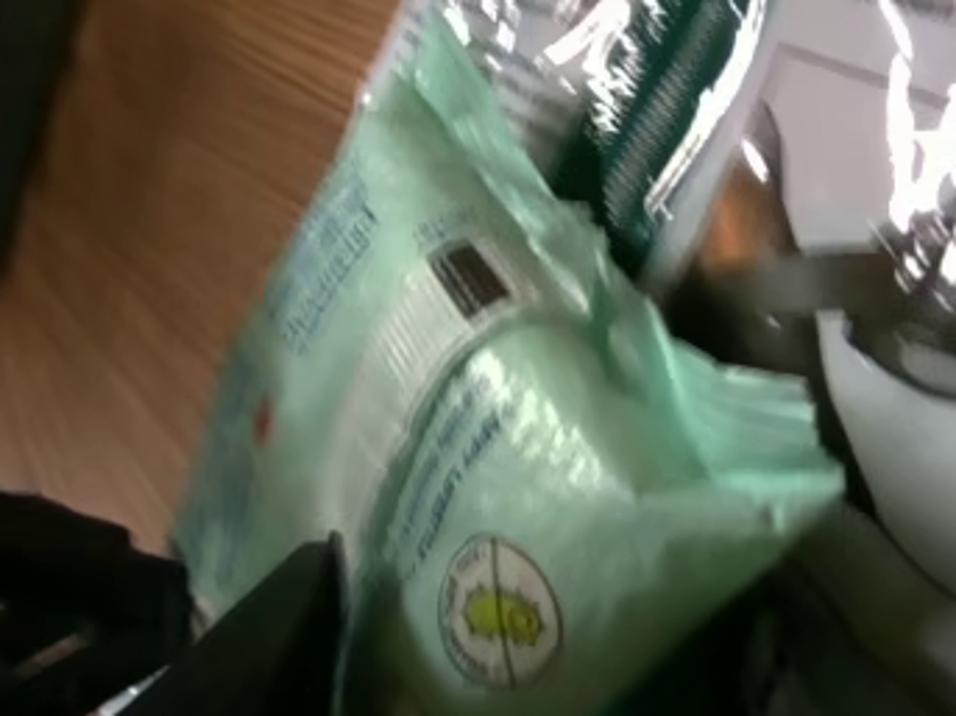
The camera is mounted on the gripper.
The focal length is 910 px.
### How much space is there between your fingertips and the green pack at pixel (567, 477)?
Around 25 millimeters to the green pack at pixel (567, 477).

